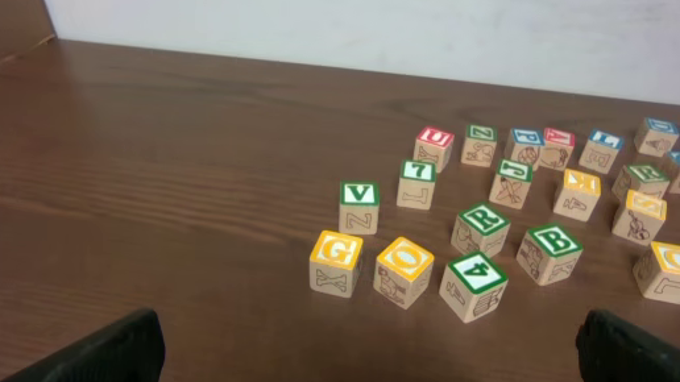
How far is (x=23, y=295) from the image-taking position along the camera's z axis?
291mm

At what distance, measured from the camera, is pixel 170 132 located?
18.03 inches

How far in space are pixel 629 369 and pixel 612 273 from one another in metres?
0.287

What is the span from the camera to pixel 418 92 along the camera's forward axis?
55.5cm

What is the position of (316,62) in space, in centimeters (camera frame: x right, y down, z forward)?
(-3.2, -18.4, 61.3)

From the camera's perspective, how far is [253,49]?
2.028 ft

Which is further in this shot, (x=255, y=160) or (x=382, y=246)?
(x=255, y=160)

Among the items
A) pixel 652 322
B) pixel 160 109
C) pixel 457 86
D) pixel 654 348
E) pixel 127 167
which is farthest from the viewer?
pixel 457 86

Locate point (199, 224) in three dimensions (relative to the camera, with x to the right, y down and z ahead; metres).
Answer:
(-0.111, 0.027, 0.348)

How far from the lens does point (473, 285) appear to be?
267 millimetres

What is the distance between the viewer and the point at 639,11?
1.642 feet

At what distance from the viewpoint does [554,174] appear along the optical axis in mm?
416

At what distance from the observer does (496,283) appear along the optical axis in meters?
0.268

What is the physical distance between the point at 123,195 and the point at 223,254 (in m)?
0.118

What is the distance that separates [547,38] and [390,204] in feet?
1.150

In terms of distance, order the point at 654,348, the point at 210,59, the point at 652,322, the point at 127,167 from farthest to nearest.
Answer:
the point at 210,59 > the point at 127,167 > the point at 652,322 > the point at 654,348

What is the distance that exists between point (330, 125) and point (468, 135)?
6.01 inches

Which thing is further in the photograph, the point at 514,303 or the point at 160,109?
the point at 160,109

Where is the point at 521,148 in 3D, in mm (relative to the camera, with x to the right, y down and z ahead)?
(176, -42, 405)

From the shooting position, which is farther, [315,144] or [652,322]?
[315,144]

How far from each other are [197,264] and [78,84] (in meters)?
0.363

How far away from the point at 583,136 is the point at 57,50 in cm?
70.9

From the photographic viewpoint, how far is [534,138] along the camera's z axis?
1.342ft
